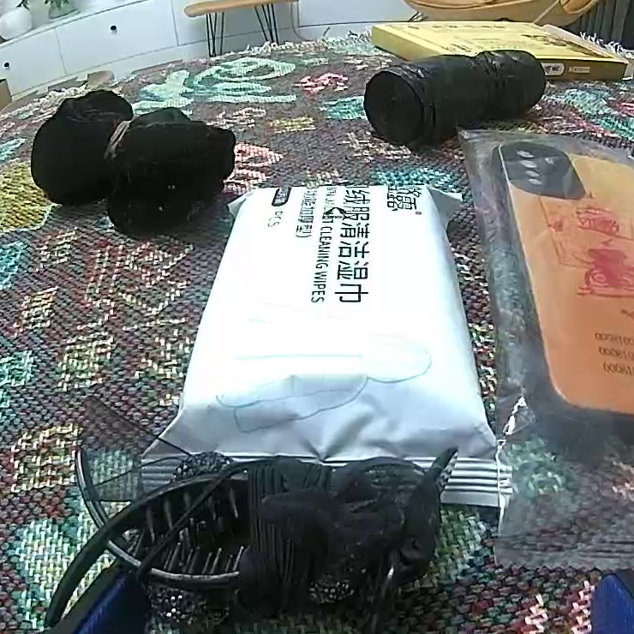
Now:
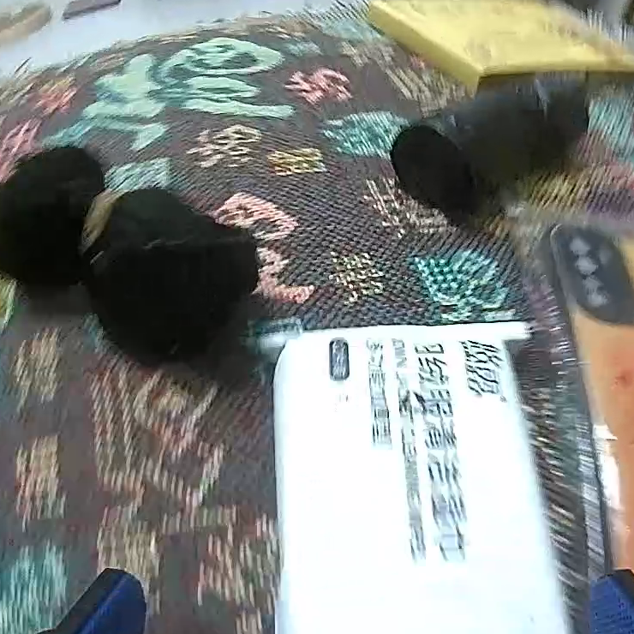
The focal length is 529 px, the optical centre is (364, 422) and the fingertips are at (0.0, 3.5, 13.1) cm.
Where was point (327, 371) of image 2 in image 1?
[269, 202]
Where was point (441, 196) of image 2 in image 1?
[409, 138]
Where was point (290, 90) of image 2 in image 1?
[297, 86]
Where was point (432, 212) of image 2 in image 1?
[399, 148]
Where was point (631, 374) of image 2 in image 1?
[566, 224]
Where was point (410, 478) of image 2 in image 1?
[322, 255]
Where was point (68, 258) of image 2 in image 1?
[94, 170]
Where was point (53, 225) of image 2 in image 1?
[85, 141]
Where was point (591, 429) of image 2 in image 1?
[521, 261]
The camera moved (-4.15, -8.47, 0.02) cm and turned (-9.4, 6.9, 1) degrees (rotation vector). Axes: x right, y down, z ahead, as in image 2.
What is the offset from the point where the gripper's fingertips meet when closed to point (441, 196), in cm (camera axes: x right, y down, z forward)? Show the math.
In image 1: (409, 138)
Lens distortion: too large to triangulate
Depth by eye ~ 20.6 cm
Right of the camera ~ 3.2 cm
Down from the camera ~ -9.5 cm
From the fingertips = (right, down, depth) - fingertips = (3.2, -9.5, 20.6) - (0.0, 3.5, 13.1) = (3.2, -13.0, 7.5) cm
Between the fingers? no
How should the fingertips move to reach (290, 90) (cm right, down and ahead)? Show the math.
In image 1: (297, 86)
Lens distortion: too large to triangulate
Depth by eye ~ 25.5 cm
Right of the camera ~ -4.2 cm
Down from the camera ~ -18.9 cm
From the fingertips = (right, down, depth) - fingertips = (-4.2, -18.9, 25.5) - (0.0, 3.5, 13.1) = (-4.2, -22.4, 12.4) cm
Between the fingers? no
